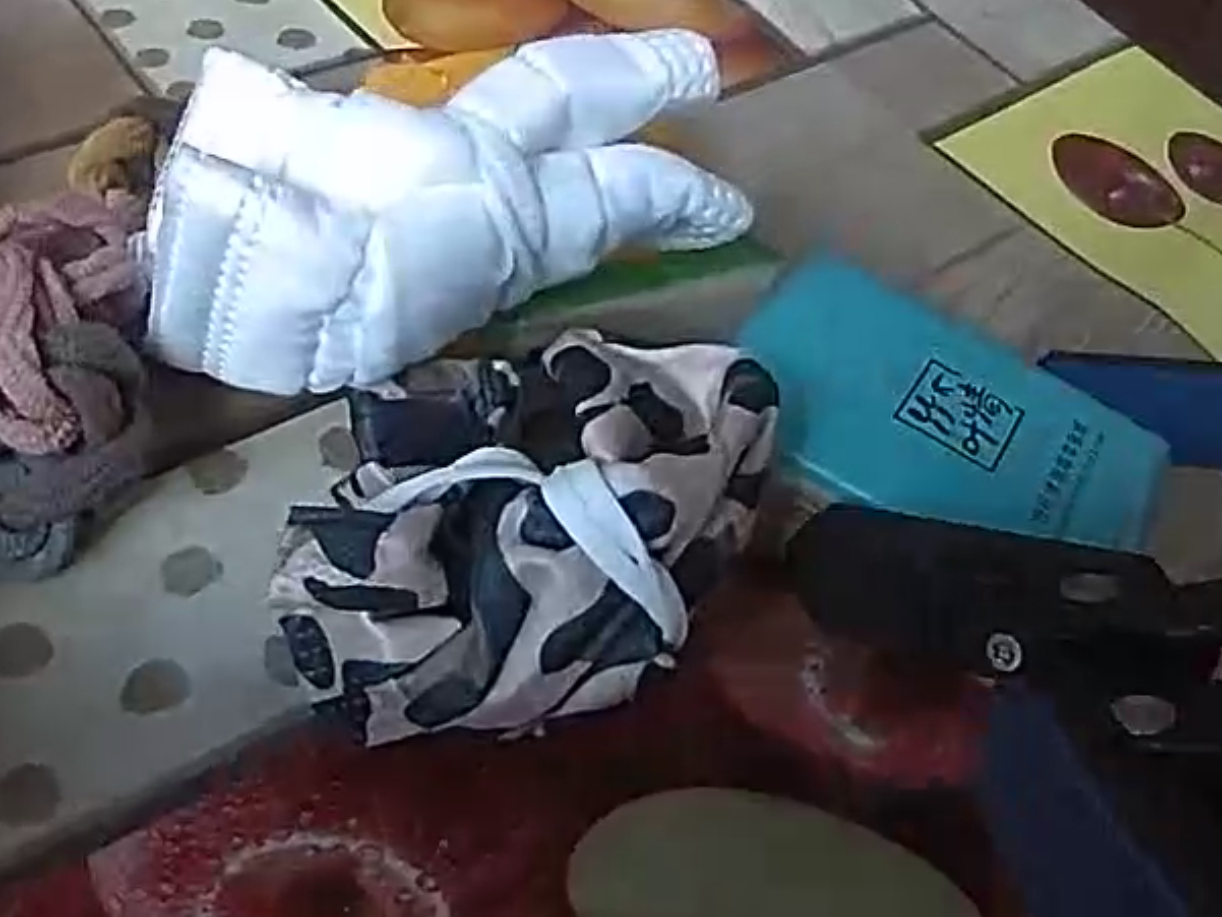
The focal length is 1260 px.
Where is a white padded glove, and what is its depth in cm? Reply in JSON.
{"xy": [434, 222], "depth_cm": 15.7}
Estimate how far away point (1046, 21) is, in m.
0.353
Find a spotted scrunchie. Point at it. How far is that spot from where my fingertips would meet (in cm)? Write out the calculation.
Where the fingertips would meet: pixel (450, 658), depth ~ 13.1 cm
Spotted scrunchie: pixel (515, 547), depth ~ 14.4 cm
Ahead = object depth - fingertip depth = 14.4 - 13.1 = 1.3 cm
Right of the fingertips ~ 0.7 cm
Down from the fingertips ~ -1.0 cm
Total distance = sqrt(ahead**2 + right**2 + down**2) = sqrt(1.3**2 + 0.7**2 + (-1.0)**2) = 1.8 cm
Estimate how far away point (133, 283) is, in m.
0.176
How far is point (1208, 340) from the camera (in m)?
0.253
